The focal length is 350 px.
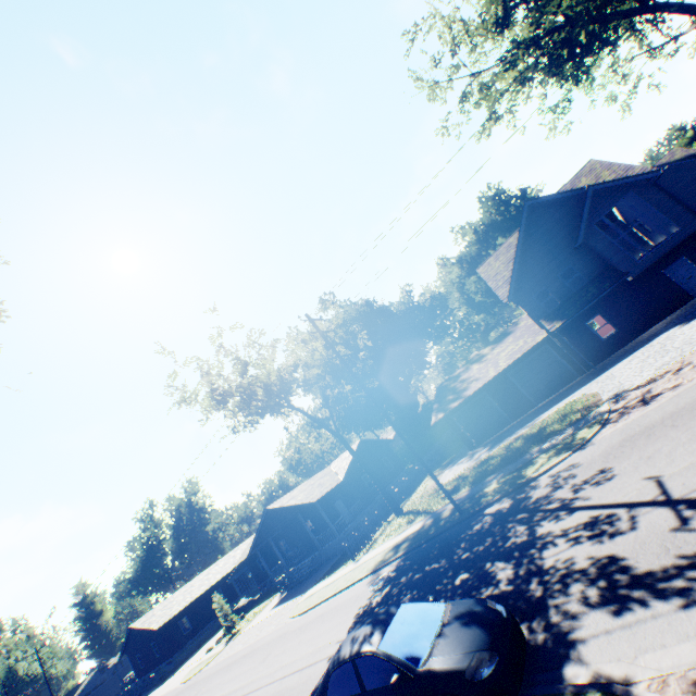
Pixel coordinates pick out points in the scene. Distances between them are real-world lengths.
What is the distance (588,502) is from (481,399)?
724 inches

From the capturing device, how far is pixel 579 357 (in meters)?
23.5

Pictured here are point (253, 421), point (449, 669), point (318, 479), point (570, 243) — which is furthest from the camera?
point (318, 479)

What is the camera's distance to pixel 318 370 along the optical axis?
102 ft

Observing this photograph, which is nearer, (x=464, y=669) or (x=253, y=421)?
(x=464, y=669)

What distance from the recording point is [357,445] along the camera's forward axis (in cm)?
3762

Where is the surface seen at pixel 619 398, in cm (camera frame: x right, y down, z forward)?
(1117, 208, 1433)

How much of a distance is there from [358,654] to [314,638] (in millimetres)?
10366

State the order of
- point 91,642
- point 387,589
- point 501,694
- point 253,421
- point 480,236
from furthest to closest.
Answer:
1. point 91,642
2. point 480,236
3. point 253,421
4. point 387,589
5. point 501,694

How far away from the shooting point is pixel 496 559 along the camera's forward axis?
9.85m

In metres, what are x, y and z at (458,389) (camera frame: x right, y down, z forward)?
(9.07, 3.44, 28.61)

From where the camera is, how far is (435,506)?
20000 millimetres

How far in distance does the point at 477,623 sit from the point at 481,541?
614cm

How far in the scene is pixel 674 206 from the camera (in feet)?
64.4

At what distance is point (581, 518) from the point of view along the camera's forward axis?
342 inches

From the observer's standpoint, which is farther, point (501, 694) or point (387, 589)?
point (387, 589)

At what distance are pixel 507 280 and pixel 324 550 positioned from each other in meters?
26.8

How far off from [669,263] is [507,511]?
63.4 ft

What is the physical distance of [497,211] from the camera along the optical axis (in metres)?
61.8

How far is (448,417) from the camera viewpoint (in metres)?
28.3

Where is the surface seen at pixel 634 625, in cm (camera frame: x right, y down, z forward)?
(428, 415, 520)

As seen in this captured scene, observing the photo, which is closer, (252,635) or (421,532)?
(421,532)

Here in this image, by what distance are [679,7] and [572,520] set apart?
780 inches
